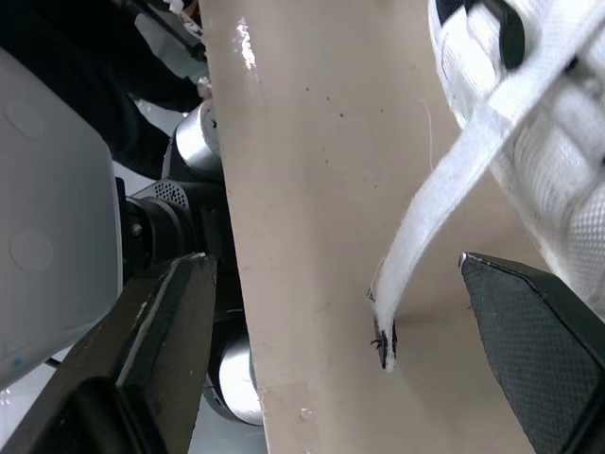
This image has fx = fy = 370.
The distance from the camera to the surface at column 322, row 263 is 142mm.
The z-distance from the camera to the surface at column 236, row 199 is 170mm.
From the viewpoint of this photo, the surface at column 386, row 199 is 136mm away.
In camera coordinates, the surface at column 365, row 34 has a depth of 156mm.
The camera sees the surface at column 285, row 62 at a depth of 173mm.
